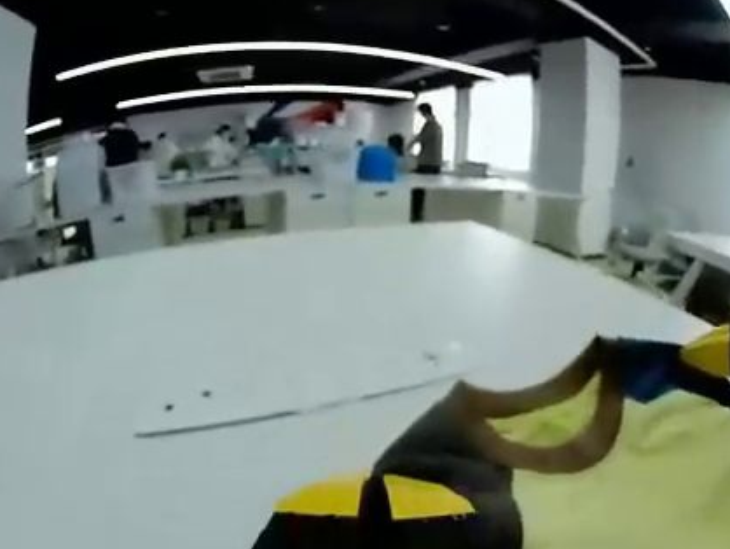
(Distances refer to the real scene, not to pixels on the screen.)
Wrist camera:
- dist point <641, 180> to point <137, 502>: 4.7 m
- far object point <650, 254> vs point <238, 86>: Point <238, 86>
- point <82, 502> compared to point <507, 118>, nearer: Point <82, 502>
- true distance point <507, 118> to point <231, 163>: 3.8 m
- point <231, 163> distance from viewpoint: 4.8 m
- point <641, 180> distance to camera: 3.3 m
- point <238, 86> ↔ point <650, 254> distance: 5.5 m
